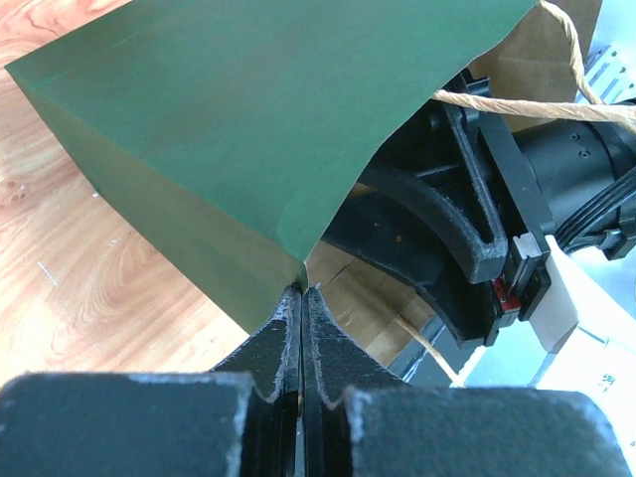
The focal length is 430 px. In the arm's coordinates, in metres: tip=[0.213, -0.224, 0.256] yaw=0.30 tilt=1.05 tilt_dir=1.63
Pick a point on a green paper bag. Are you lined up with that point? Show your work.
Green paper bag: at (220, 106)
Spot straight below the gripper: (193, 289)
Gap right in the picture: about -0.025 m (measured in the arm's xy plane; from this camera angle, the point appears right of the landing spot)
Gap up in the picture: about 0.074 m
Picture right, in the arm's axes = (cos(yaw), sin(yaw)) = (cos(0.30), sin(0.30)) = (0.955, 0.296)
Picture up, in the arm's axes = (-sin(yaw), cos(yaw)) = (-0.296, 0.955)
Move = gap right * picture right + gap up * picture up = -0.025 * (0.955, 0.296) + 0.074 * (-0.296, 0.955) = (-0.046, 0.063) m
Goal = tip + move = (0.213, -0.224) + (-0.046, 0.063) = (0.167, -0.161) m
Length of the move = sqrt((-0.046)^2 + 0.063^2) = 0.078 m
Lined up (within 0.02 m)? 0.078 >= 0.02, so no
